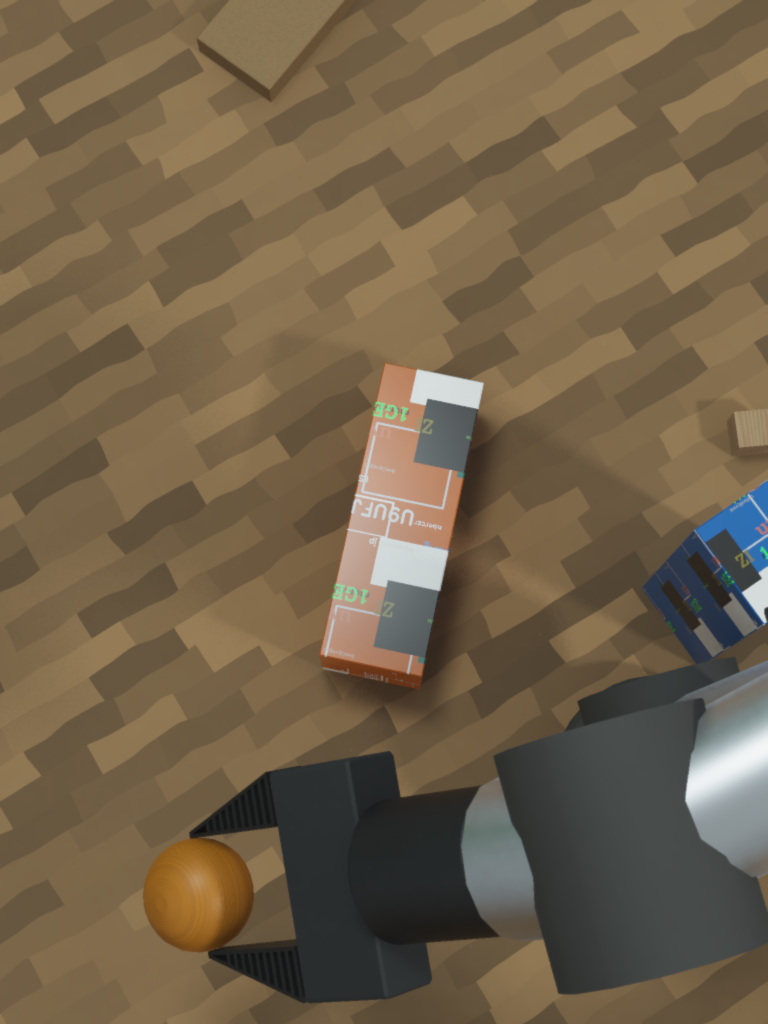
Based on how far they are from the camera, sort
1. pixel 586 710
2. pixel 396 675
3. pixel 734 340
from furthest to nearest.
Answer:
pixel 734 340 > pixel 396 675 > pixel 586 710

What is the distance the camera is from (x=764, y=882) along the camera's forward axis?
1.158 m

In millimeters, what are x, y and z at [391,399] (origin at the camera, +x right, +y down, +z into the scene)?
(5, -77, 1149)

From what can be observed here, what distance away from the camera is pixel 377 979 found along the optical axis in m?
0.856

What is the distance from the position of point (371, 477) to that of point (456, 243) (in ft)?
0.730

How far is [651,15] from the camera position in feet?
4.248

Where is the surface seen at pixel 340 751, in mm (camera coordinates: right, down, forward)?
(-30, 168, 1177)

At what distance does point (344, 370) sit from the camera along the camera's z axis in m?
1.235

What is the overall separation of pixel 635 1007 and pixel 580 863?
0.445 metres

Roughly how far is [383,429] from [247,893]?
1.132ft

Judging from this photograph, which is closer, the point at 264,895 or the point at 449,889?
the point at 449,889

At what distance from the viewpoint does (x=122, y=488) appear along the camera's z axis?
121.7cm

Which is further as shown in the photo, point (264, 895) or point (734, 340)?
point (734, 340)

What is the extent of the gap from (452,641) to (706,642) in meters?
0.180

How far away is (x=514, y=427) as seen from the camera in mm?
1226

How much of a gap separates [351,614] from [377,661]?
0.118 feet

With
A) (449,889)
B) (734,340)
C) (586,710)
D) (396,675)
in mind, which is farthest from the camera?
(734,340)

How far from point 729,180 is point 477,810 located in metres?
0.643

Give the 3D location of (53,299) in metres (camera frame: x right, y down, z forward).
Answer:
(-0.245, -0.158, 1.247)

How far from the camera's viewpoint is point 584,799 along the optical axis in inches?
29.33

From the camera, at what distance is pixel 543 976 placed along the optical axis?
1.145m

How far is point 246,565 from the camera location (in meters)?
1.205

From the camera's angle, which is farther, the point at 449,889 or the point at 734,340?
the point at 734,340
